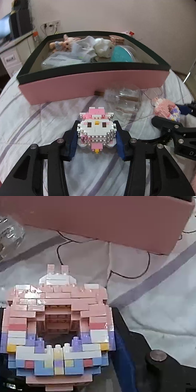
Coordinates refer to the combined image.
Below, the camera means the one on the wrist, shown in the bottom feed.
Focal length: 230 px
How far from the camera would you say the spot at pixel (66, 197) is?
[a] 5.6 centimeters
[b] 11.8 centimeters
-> b
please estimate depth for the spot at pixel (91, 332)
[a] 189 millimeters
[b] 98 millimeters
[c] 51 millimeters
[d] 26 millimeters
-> b
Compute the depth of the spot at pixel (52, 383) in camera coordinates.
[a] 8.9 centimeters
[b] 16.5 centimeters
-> a
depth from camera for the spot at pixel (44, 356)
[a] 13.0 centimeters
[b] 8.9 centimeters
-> b
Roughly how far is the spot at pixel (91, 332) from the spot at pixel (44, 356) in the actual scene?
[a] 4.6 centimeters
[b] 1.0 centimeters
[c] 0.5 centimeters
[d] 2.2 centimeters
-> d
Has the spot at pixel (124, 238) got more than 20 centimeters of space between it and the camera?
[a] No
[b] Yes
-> a
